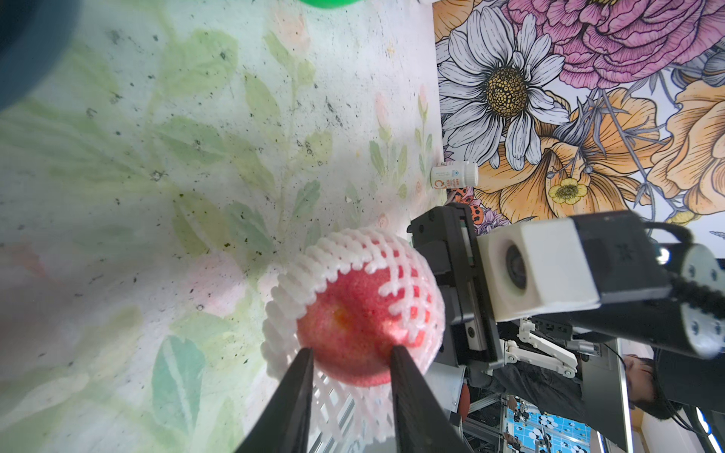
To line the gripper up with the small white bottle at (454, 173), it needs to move 189 mm right.
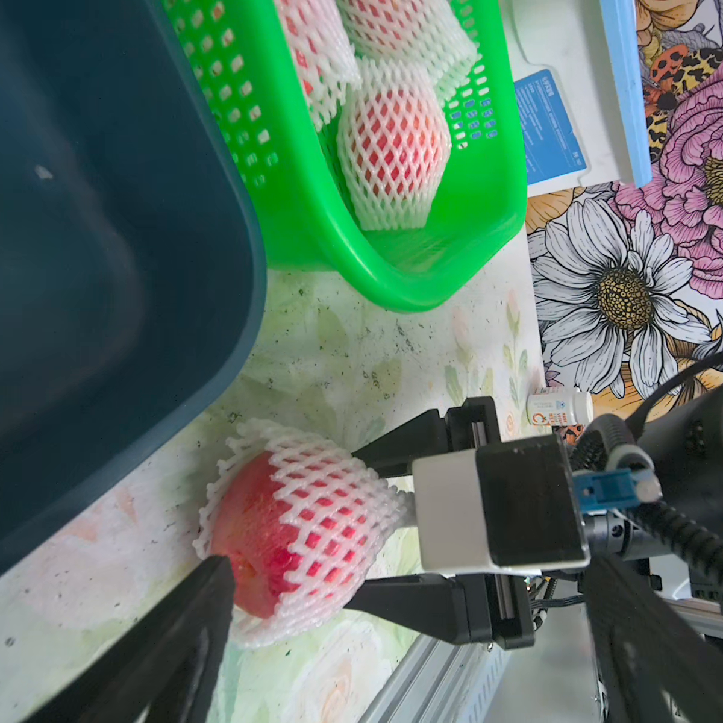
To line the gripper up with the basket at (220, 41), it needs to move 60 mm left.
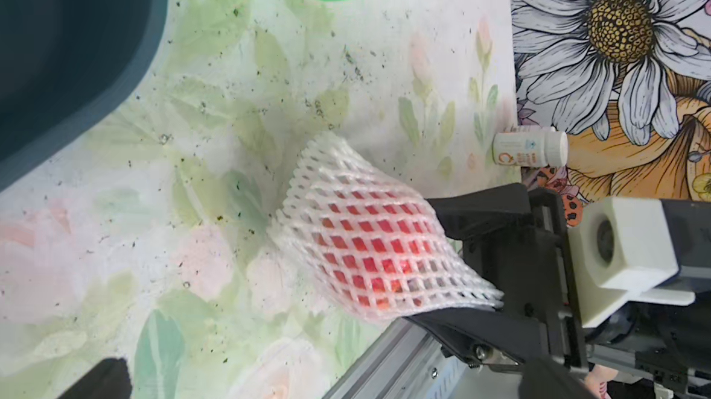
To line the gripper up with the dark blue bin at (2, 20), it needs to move 117 mm left.
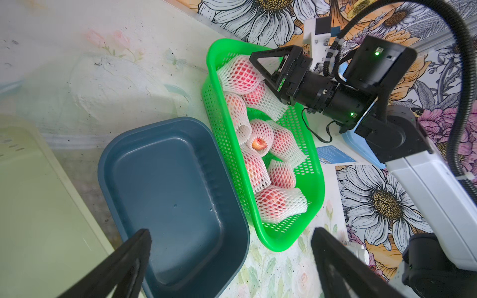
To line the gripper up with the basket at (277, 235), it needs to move 79 mm right.
